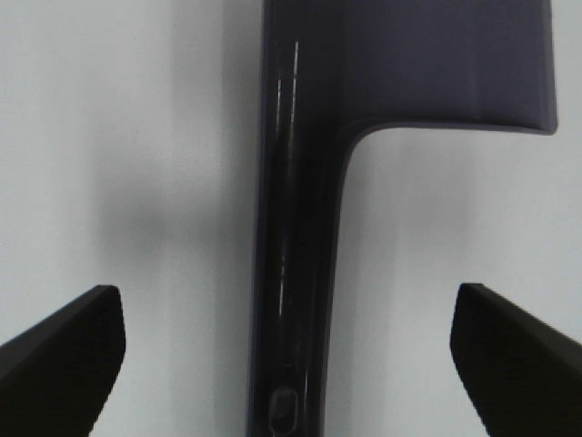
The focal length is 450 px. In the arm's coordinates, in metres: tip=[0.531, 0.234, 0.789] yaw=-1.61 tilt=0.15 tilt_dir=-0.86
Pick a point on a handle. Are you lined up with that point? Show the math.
Handle: pixel (296, 228)
Going straight down, the gripper lands at: (269, 235)
Error right in the picture: about 0.011 m
Error up in the picture: about 0.002 m
Picture right, in the arm's axes = (cos(yaw), sin(yaw)) = (cos(-1.61), sin(-1.61)) = (-0.039, -0.999)
Picture up, in the arm's axes = (-sin(yaw), cos(yaw)) = (0.999, -0.039)
Move = error right * picture right + error up * picture up = 0.011 * (-0.039, -0.999) + 0.002 * (0.999, -0.039) = (0.002, -0.011) m
Target = tip + move = (0.531, 0.234) + (0.002, -0.011) = (0.533, 0.223) m
Length of the move = sqrt(0.002^2 + (-0.011)^2) = 0.011 m
Lined up (within 0.02 m)? 0.011 < 0.02, so yes
